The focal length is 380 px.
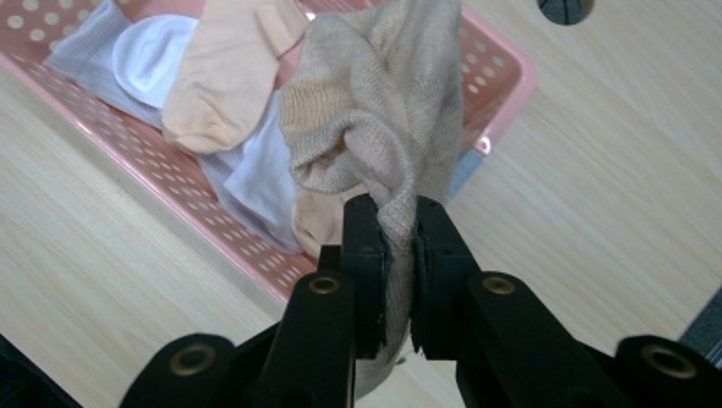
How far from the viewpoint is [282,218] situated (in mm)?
291

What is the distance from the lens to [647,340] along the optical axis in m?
0.061

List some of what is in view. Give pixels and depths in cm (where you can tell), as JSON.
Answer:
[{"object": "beige knitted sock", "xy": [381, 123]}, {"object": "peach sock", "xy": [226, 71], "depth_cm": 29.5}, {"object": "pink perforated plastic basket", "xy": [161, 157]}]

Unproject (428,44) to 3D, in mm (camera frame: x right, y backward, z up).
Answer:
(19, -109, 46)

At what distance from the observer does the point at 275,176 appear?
0.292 metres

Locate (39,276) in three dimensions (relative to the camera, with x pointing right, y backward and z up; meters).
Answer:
(-0.266, -0.312, -0.061)

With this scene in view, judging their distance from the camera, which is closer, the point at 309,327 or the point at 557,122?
the point at 309,327

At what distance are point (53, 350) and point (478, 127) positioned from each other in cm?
37.7

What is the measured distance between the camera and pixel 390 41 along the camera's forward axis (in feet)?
0.396

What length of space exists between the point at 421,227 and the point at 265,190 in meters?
0.214

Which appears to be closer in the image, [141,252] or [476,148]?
[476,148]

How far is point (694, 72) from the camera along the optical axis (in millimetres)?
328

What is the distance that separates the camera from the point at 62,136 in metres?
0.317

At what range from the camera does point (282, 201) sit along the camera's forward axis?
0.968ft

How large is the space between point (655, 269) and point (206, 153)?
37.7 centimetres

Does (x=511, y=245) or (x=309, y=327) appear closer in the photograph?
(x=309, y=327)

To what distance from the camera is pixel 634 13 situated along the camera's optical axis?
330mm

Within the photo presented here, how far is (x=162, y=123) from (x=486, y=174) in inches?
10.33
